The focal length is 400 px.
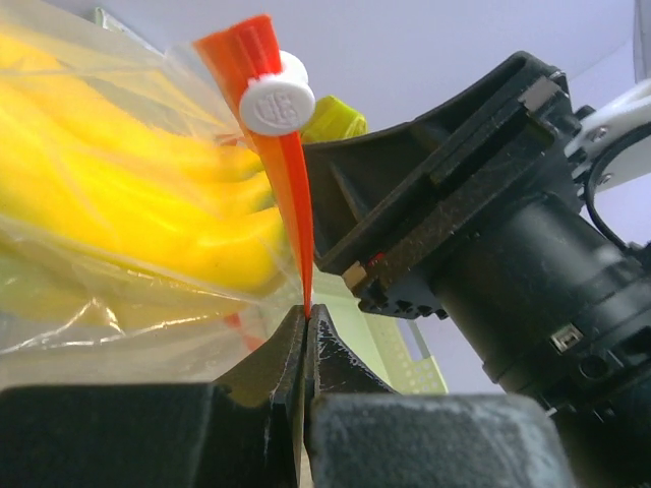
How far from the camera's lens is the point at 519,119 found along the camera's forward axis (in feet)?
0.40

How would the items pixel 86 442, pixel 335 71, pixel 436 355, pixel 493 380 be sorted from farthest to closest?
pixel 436 355 > pixel 335 71 > pixel 493 380 > pixel 86 442

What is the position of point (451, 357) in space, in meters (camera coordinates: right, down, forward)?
(0.236, 0.215, 0.773)

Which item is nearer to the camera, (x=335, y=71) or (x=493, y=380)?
(x=493, y=380)

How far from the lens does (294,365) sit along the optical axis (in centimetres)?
8.9

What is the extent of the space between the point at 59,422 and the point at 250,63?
52mm

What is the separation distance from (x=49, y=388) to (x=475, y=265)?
0.379ft

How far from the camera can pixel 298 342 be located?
0.10 m

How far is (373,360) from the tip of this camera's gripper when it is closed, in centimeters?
51.6

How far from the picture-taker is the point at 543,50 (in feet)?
2.37

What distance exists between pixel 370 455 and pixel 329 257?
12.2cm

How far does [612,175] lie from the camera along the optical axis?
0.15 meters

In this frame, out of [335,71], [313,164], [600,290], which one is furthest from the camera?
[335,71]

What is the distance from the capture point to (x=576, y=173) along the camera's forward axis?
0.445 feet

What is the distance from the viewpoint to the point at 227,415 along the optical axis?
0.129 feet

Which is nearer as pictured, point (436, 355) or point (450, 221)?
point (450, 221)

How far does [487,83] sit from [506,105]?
0.01 m

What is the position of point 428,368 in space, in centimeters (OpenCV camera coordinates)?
(15.2, 18.8, 61.3)

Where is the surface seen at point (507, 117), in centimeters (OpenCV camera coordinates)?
(5.4, -4.0, 12.0)

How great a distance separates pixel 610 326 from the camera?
0.333 ft

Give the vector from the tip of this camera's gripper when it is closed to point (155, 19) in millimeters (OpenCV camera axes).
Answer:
(-211, -309, 340)

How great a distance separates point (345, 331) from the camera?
1.992 feet

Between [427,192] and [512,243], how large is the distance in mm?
33

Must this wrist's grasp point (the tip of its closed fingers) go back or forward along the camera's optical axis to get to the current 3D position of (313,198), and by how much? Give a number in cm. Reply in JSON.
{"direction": "forward", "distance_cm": 3.3}

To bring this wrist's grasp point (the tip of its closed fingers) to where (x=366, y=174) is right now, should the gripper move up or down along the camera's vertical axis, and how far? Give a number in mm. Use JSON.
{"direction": "up", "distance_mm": 55}

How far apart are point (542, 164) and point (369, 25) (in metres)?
0.56
